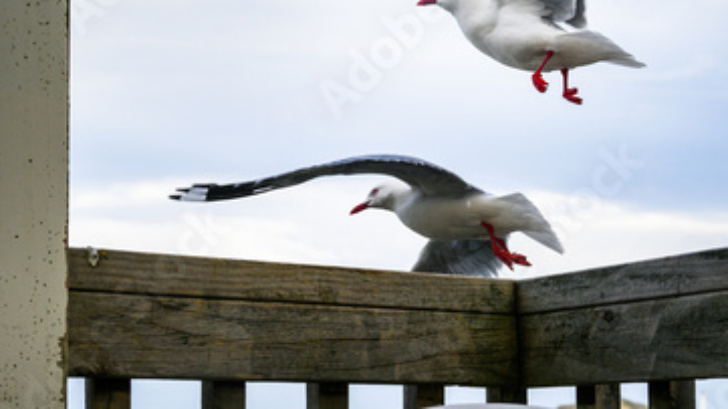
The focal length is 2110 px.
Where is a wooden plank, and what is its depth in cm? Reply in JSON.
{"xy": [283, 341], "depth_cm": 230.3}
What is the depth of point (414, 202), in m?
2.741
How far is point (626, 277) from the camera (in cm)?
232.6
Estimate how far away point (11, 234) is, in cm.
203.7
